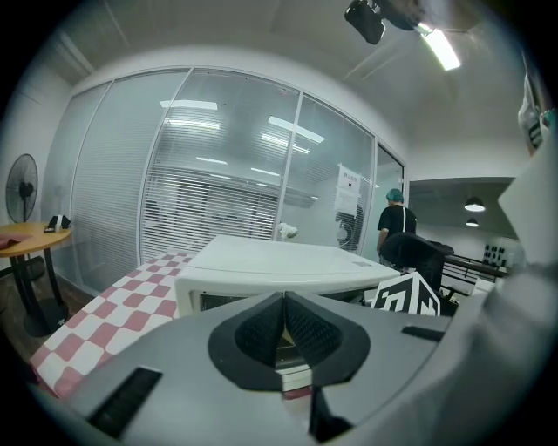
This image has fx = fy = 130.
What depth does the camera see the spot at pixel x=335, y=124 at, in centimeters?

The spot at pixel x=335, y=124 sits about 109.7 cm away.

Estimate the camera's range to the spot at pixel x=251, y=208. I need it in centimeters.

That's 95.5 cm.

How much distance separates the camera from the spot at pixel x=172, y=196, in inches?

About 30.3 in.

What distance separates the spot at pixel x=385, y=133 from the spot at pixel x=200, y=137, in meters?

I get 2.256 m.

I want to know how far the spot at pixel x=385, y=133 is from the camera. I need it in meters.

I'd estimate 1.336 m.

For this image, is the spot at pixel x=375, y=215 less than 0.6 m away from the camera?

No.

